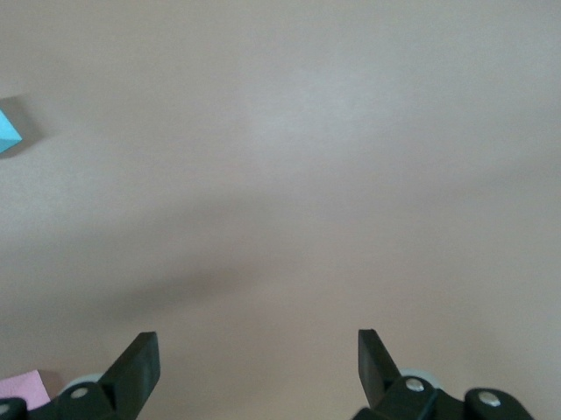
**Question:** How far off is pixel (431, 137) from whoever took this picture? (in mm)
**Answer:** ~506 mm.

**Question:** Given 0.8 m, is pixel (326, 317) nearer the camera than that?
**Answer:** Yes.

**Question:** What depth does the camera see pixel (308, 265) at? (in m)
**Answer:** ~0.523 m.

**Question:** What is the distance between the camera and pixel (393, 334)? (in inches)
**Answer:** ~21.8 in.

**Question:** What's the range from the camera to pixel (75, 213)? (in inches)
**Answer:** ~19.0 in.

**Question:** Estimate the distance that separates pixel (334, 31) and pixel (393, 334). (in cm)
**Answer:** ~47.4 cm.

